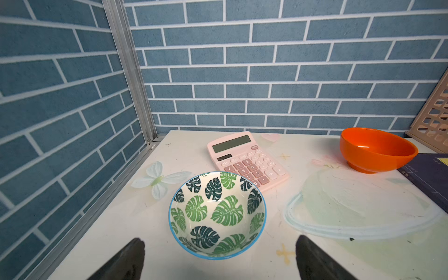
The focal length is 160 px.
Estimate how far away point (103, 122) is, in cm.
35.5
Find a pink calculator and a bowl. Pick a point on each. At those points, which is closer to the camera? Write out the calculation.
Pink calculator: at (237, 155), depth ≈ 33.6 cm
Bowl: at (217, 215), depth ≈ 24.3 cm
Compare the depths: 24.3 < 33.6
Closer: bowl
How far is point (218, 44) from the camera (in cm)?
39.3
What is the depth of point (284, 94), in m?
0.43
